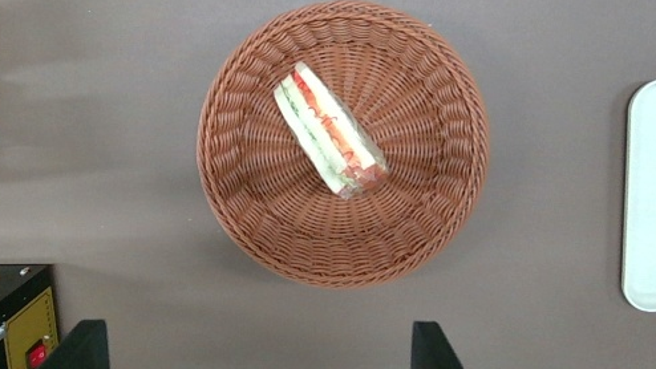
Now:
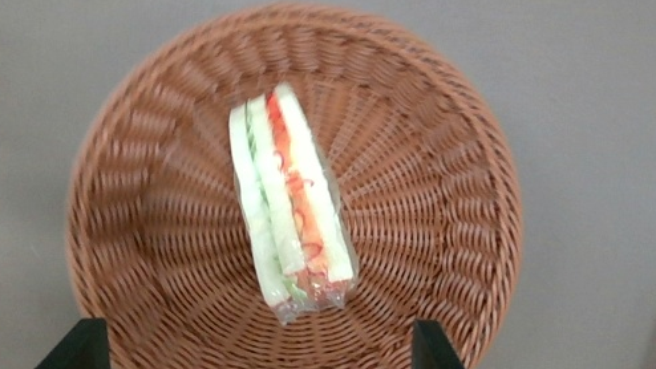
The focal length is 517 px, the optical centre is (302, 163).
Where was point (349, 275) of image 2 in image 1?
[373, 162]
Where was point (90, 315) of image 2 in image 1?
[241, 242]
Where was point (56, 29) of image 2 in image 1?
[148, 82]
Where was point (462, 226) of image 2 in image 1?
[447, 106]
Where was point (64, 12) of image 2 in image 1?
[149, 69]
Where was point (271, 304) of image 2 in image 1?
[337, 193]
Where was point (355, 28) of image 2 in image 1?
[329, 14]
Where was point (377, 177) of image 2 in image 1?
[380, 96]
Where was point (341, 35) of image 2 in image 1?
[322, 20]
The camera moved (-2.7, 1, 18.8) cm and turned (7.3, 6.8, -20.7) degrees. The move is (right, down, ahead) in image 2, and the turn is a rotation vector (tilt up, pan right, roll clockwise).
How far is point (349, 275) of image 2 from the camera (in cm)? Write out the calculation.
In image 1: (373, 162)
Lens distortion: small
Corrected for the turn = (373, 162) rotated by (-7.3, -6.8, 20.7) degrees = (297, 241)
Parallax in x = 297 - 349 = -52 px
Pixels from centre = 297 - 302 = -5 px
Depth = (focal length * move right - pixels from centre * move ahead) / parallax = (517 * (-2.7) - (-5) * 18.8) / (-52) = (-1395.9 - (-94)) / (-52) = -1301.9 / (-52) = 25.0 cm
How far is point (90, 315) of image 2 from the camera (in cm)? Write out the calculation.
In image 1: (241, 242)
Lens distortion: small
Corrected for the turn = (241, 242) rotated by (-7.3, -6.8, 20.7) degrees = (139, 273)
Parallax in x = 139 - 90 = 49 px
Pixels from centre = 139 - 302 = -163 px
Depth = (focal length * move right - pixels from centre * move ahead) / parallax = (517 * (-2.7) - (-163) * 18.8) / 49 = (-1395.9 - (-3064.4)) / 49 = 1668.5 / 49 = 34.1 cm
